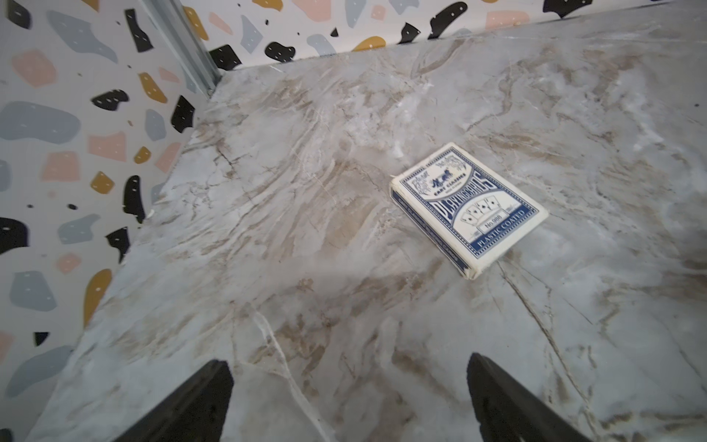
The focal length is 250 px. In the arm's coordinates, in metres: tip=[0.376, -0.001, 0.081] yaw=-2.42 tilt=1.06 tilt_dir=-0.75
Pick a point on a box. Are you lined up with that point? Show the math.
Box: pixel (472, 212)
Spot straight below the gripper: (369, 384)
Gap right in the picture ≈ 0.080 m
Gap up in the picture ≈ 0.095 m
Picture right, in the arm's axes = (cos(yaw), sin(yaw)) = (cos(-2.42), sin(-2.42)) = (-0.751, -0.661)
Picture up, in the arm's axes = (-sin(yaw), cos(yaw)) = (0.661, -0.751)
Move = gap right × picture right + gap up × picture up = 0.080 × (-0.751, -0.661) + 0.095 × (0.661, -0.751) = (0.003, -0.124) m
New position = tip + move = (0.376, -0.001) + (0.003, -0.124) = (0.379, -0.125) m
Distance to move = √(0.003² + (-0.124)²) = 0.124 m
Lined up (within 0.02 m)? 0.124 ≥ 0.02, so no
